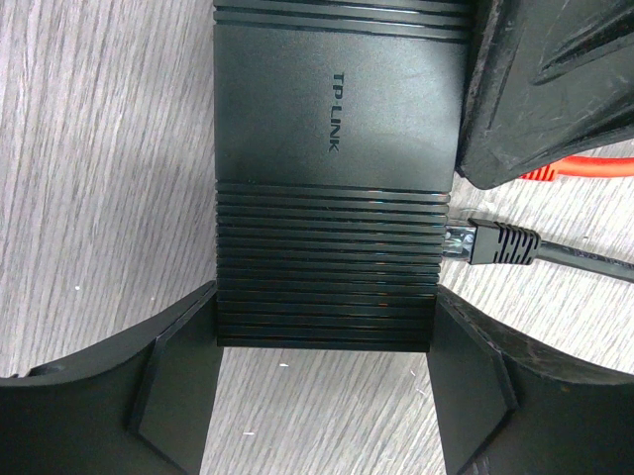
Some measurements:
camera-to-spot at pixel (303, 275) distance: 0.122 meters.
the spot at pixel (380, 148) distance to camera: 0.114 meters.
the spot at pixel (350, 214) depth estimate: 0.118 meters.
